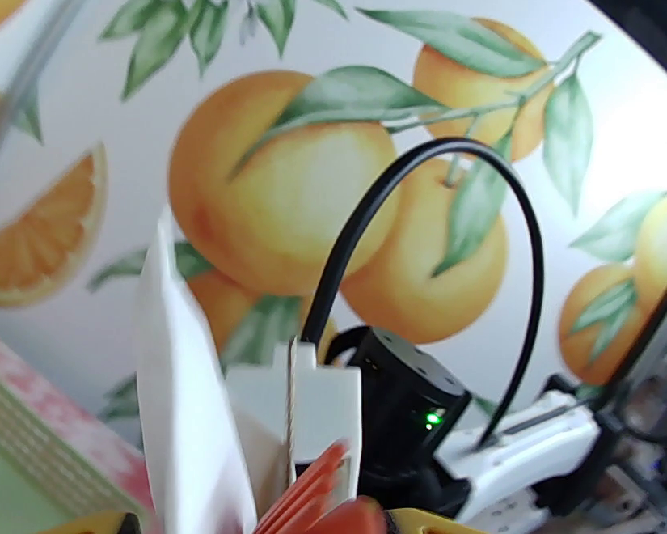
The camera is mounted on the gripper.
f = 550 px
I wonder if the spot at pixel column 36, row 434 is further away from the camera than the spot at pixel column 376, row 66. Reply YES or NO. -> NO
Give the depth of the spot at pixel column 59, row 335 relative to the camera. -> roughly 75.3 centimetres
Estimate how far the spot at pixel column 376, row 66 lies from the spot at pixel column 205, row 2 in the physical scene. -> roughly 25.7 centimetres
